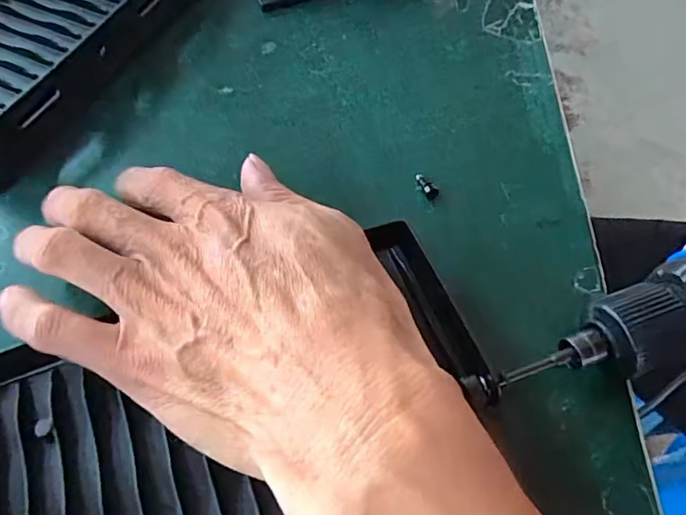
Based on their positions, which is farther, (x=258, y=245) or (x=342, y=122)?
(x=342, y=122)

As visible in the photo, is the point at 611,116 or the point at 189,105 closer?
the point at 189,105

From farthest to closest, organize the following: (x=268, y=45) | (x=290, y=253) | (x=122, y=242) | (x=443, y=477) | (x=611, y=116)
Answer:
1. (x=611, y=116)
2. (x=268, y=45)
3. (x=122, y=242)
4. (x=290, y=253)
5. (x=443, y=477)

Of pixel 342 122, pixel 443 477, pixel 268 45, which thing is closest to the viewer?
pixel 443 477

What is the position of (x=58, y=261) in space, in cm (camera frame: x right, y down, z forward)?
(-9.8, 0.1, 18.0)

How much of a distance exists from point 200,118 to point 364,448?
0.215m

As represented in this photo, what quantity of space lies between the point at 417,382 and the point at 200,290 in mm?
77

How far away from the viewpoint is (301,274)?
16.0 centimetres

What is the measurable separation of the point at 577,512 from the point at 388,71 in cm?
23.0

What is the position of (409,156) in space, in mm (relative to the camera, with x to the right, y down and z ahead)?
(34, -51, 266)

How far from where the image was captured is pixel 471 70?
296 mm

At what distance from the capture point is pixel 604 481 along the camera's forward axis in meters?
0.188

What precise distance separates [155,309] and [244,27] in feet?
0.709

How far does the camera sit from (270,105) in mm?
283

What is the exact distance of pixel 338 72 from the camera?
29.6cm

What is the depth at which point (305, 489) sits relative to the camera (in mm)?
129

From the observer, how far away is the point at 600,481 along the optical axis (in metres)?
0.188

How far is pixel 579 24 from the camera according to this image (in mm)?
1583

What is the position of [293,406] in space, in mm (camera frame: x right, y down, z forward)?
(-13, 39, 138)

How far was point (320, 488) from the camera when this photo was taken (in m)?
0.127

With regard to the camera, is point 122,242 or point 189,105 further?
point 189,105
